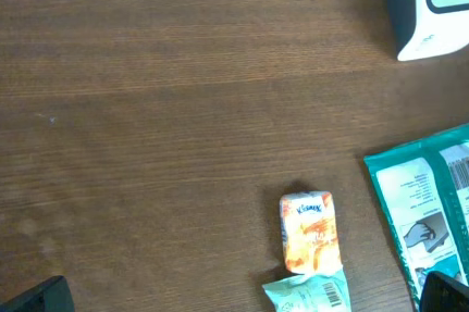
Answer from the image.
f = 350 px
To push the barcode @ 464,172 closer to the pale green packet @ 309,298, which way in the camera image should the gripper shove it, left or right?
Answer:
left
Which half of the photo would a careless crop have to discard to lose the pale green packet @ 309,298, left or right?
Answer:
right
To grab the barcode, should the gripper head left or right in the camera's view?
Answer:
right
